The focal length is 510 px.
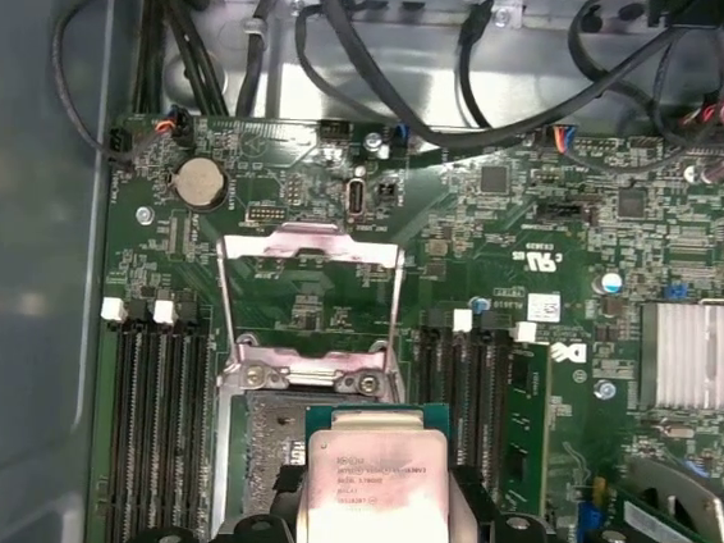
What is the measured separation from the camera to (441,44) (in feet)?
0.770

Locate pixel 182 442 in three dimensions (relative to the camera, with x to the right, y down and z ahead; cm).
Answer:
(-7.4, 7.0, 20.4)

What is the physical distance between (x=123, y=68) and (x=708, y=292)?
26.9cm

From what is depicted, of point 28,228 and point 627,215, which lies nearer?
point 28,228

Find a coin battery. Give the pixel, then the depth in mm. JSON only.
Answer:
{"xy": [202, 177], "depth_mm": 208}

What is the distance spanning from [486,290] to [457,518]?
10.0 cm

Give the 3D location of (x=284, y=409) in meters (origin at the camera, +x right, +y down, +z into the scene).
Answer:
(-0.031, 0.056, 0.203)

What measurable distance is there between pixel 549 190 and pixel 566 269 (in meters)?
0.034

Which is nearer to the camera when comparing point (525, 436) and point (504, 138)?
point (525, 436)

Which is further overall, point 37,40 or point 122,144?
point 122,144

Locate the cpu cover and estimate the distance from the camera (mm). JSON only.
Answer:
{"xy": [314, 245], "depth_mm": 209}

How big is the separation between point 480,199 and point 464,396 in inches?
3.22

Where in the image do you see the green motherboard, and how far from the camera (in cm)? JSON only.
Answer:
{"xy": [557, 231], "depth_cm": 21.5}

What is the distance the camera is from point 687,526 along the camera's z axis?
152 millimetres

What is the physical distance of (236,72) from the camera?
0.235 metres

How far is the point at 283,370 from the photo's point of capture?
20.3 centimetres

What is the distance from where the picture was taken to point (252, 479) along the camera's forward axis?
20.1cm

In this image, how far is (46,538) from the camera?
182 millimetres

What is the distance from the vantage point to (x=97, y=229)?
20.7 cm

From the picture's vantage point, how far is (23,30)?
0.518ft
